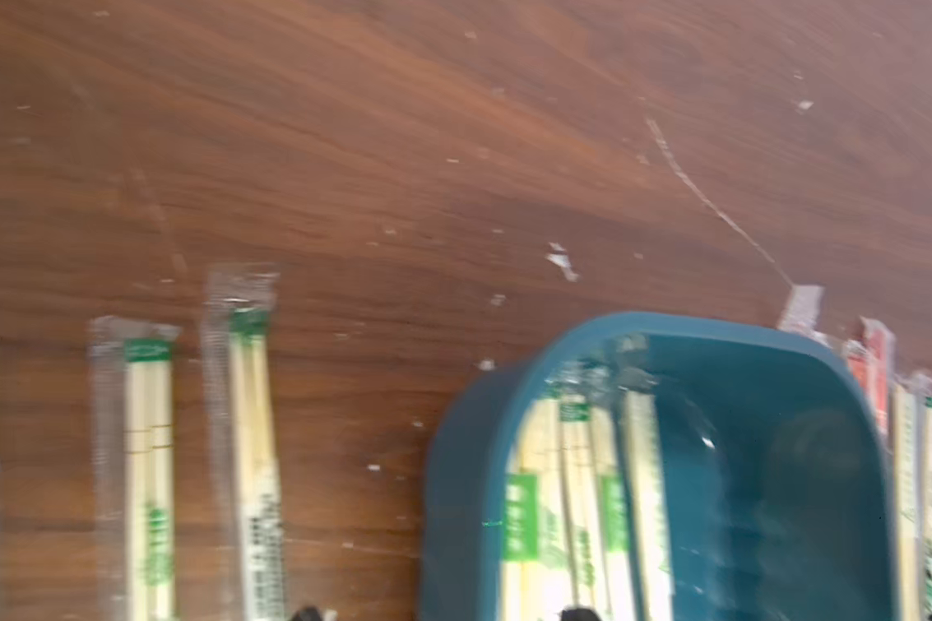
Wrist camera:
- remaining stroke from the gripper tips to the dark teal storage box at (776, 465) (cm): 11
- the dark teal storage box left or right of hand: right
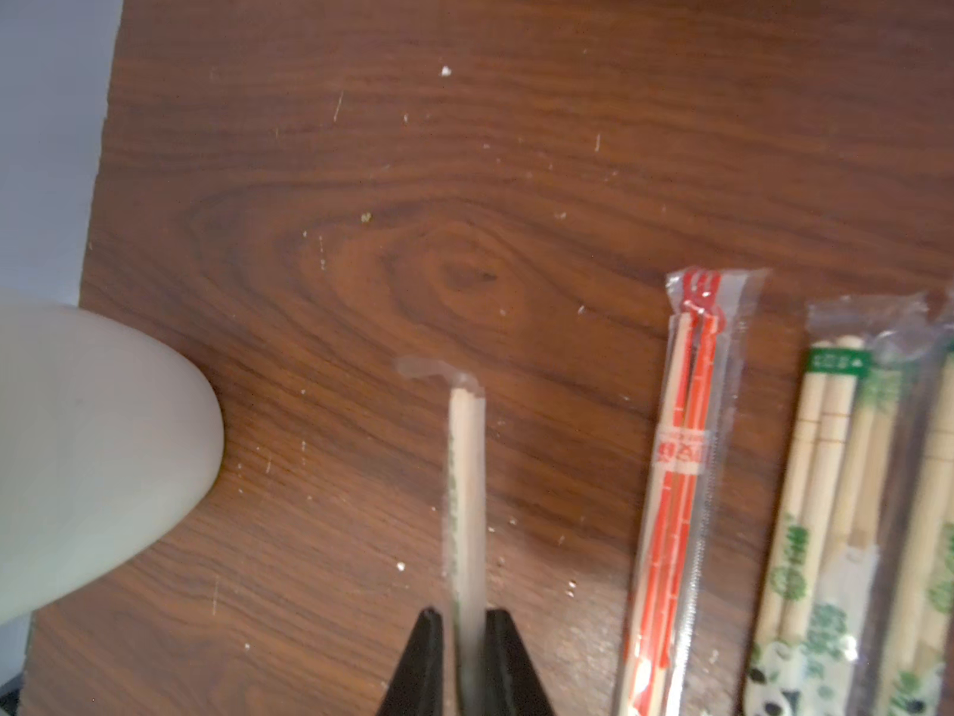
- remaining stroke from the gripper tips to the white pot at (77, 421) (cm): 3
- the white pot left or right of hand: left
